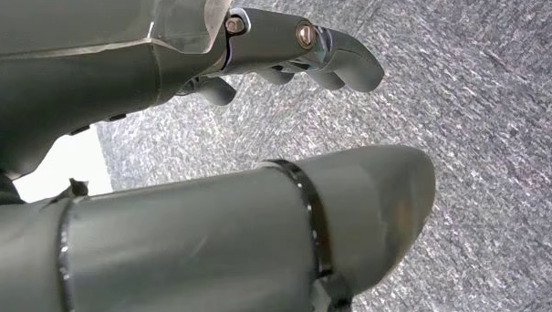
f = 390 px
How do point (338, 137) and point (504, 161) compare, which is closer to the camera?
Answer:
Point (504, 161), by the look of it.
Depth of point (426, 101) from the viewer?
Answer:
63 centimetres from the camera.
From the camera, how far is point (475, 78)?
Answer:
Roughly 58 centimetres.
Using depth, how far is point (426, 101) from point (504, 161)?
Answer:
Just about 15 centimetres.
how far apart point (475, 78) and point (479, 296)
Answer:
About 31 centimetres apart.
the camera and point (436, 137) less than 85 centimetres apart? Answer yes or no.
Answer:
Yes
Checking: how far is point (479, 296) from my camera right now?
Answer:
Maybe 53 centimetres.
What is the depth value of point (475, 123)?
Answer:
Somewhere near 57 centimetres.
